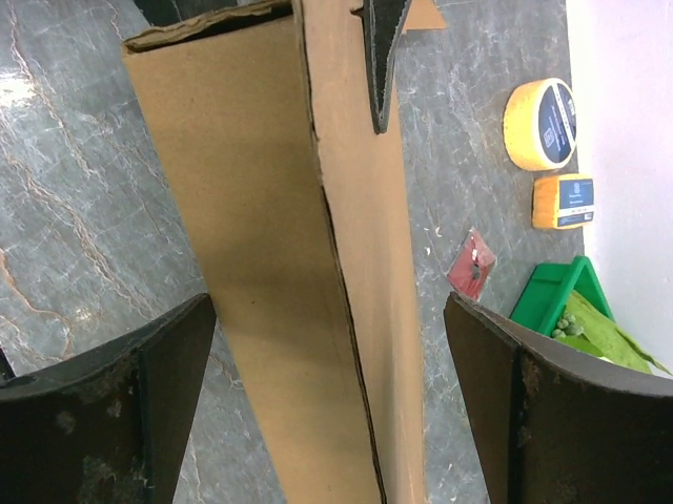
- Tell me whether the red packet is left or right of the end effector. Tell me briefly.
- It's right for the red packet.
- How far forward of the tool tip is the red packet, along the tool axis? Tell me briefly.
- Looks like 21.3 centimeters.
